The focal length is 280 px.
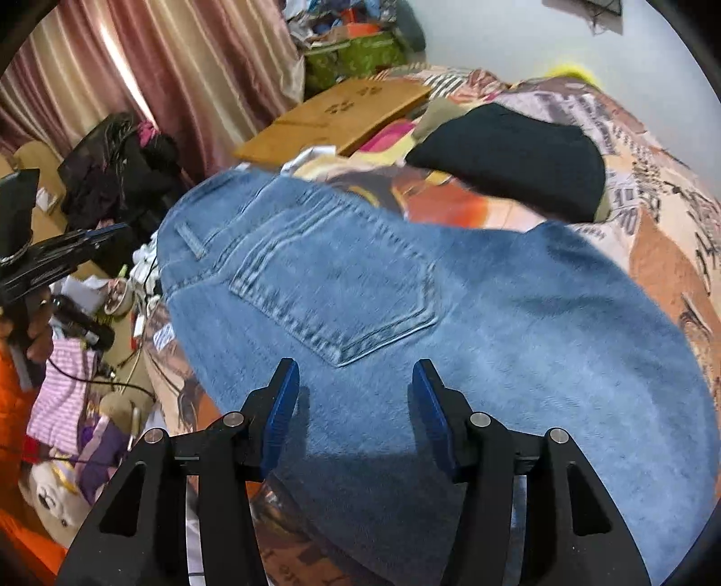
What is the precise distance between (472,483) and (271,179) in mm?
287

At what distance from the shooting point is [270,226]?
21.7cm

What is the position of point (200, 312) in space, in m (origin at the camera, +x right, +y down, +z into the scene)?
(-0.111, 0.008, 0.183)

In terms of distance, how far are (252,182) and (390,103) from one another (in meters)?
0.530

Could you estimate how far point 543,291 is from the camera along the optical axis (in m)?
0.137

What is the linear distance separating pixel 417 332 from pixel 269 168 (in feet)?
1.876

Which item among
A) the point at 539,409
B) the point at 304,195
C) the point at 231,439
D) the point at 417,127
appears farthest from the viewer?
the point at 417,127

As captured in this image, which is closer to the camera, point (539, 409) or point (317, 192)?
point (539, 409)

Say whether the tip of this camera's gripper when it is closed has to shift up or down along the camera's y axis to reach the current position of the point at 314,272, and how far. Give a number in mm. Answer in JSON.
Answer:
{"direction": "up", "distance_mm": 55}

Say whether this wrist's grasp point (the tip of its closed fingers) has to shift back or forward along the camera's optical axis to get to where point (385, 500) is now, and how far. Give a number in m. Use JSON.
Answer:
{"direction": "back", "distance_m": 0.032}

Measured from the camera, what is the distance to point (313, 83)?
1324 millimetres

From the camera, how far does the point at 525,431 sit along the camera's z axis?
0.330 ft

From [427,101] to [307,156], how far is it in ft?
1.598

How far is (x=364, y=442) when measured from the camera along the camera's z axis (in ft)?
0.391

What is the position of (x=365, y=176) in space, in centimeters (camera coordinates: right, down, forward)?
(1.5, -14.4, 29.9)

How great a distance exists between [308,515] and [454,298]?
0.478 feet

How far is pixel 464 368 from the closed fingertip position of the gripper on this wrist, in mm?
56

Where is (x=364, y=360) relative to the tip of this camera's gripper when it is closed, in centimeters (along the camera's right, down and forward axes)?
(0.5, -0.5, 1.6)

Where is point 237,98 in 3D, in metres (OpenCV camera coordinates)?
(-0.623, -1.100, 1.128)

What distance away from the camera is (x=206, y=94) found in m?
0.998

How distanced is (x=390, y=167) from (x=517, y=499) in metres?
0.343

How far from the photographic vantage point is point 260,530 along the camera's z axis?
0.102 metres

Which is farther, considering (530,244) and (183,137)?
(183,137)

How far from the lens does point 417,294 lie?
168mm

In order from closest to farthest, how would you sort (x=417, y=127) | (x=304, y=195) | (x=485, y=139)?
(x=304, y=195) → (x=485, y=139) → (x=417, y=127)

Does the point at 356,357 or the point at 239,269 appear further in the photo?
the point at 239,269

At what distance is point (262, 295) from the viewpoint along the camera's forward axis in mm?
180
